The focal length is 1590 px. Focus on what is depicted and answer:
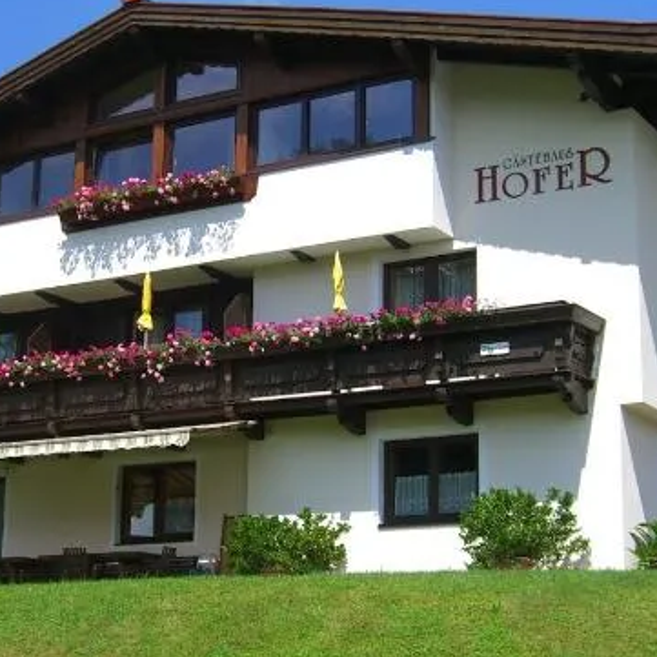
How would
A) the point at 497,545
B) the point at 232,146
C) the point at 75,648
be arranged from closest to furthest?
1. the point at 75,648
2. the point at 497,545
3. the point at 232,146

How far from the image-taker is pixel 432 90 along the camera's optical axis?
77.6 feet

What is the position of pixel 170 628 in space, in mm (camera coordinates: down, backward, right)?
(3278, -17368, -1729)

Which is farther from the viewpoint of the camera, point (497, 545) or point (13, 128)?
point (13, 128)

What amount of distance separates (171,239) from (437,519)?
6464 millimetres

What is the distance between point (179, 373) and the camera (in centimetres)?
2428

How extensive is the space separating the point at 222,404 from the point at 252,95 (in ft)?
16.9

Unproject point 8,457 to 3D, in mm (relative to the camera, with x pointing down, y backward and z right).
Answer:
(2066, -25319, -5119)

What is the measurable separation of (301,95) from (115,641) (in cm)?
1074

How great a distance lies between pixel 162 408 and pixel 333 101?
5462 millimetres

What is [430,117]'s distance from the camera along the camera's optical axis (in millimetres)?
23559

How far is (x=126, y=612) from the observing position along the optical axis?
59.5 feet

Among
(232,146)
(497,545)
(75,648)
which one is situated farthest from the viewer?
(232,146)

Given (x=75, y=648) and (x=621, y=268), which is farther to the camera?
(x=621, y=268)

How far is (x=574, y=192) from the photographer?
23064 millimetres

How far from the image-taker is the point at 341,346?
22931mm

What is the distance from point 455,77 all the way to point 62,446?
8330mm

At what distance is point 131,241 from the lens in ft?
85.7

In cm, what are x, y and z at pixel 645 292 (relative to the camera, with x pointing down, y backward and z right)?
(-51, -2253, 444)

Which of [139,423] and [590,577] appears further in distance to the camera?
[139,423]

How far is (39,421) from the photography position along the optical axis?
25.4 metres

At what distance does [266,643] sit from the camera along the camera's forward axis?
16563mm

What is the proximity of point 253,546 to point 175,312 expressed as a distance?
518 cm
